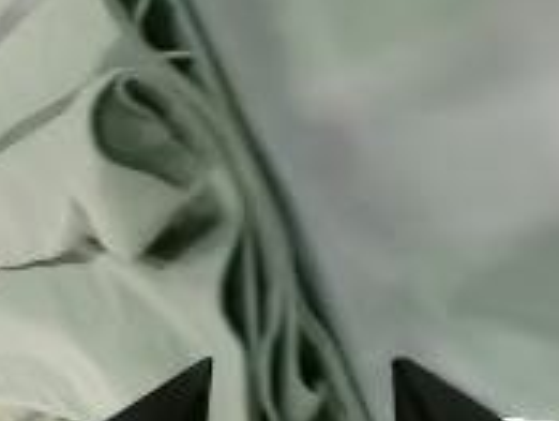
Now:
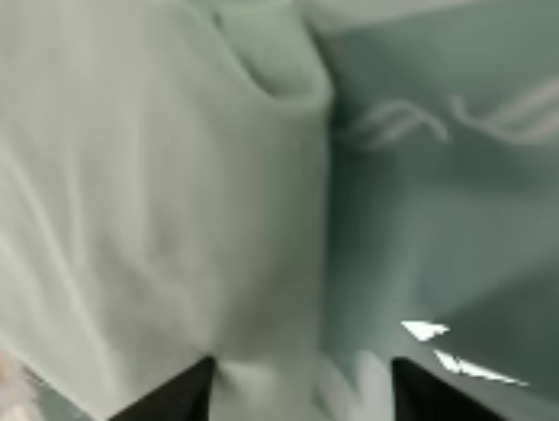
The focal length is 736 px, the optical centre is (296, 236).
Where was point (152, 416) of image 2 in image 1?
on the gripper
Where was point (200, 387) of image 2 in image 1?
on the gripper
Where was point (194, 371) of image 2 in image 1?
on the gripper
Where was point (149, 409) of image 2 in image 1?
on the gripper
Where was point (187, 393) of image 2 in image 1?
on the gripper
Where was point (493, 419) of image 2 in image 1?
on the gripper
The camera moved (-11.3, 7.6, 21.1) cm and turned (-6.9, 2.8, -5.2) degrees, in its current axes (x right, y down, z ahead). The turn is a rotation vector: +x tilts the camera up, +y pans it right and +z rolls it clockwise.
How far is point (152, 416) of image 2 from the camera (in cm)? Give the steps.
Match in image 1: it moves with the camera, so can't triangulate
Depth by eye ≈ 15.3 cm
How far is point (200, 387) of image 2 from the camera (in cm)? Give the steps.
Match in image 1: it moves with the camera, so can't triangulate
Depth by eye ≈ 17.3 cm
